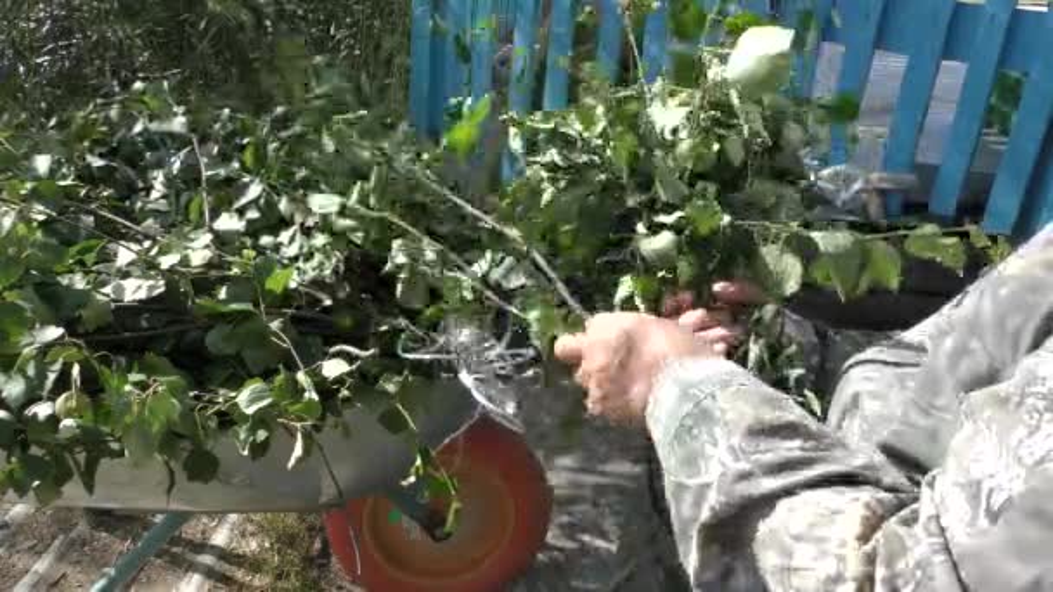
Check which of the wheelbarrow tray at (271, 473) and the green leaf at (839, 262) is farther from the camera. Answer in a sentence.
My answer is the wheelbarrow tray.
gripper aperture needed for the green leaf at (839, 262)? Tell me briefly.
Just about 0.07 m.
